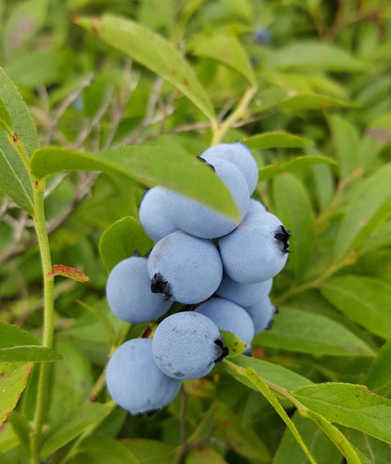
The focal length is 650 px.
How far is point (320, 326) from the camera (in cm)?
11.0
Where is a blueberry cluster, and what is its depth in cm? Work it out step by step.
Position in the image: (195, 283)
Edge pixels: (131, 412), (255, 161)
Span in pixels = √((255 - 131)² + (412 - 161)²) = 280 px
Physical span ≈ 3.6 cm
Depth = focal length × physical span / span in pixels = 650 × 3.6 / 280 = 8.4 cm
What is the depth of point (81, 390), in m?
0.121
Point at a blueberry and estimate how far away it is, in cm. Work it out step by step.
Position in the image: (206, 215)
Edge pixels: (179, 227), (244, 180)
Span in pixels = √((244 - 179)² + (227 - 180)²) = 80 px
Physical span ≈ 1.0 cm
Depth = focal length × physical span / span in pixels = 650 × 1.0 / 80 = 8.1 cm
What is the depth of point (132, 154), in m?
0.069
